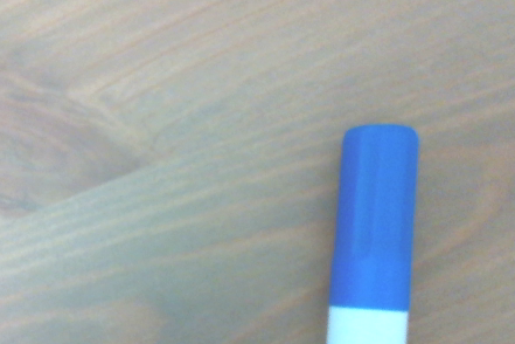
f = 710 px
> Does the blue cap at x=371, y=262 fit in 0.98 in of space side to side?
Yes
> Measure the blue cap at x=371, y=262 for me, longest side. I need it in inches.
Somewhere around 1.4 in.
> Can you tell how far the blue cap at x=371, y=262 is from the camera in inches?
Somewhere near 5.2 in.
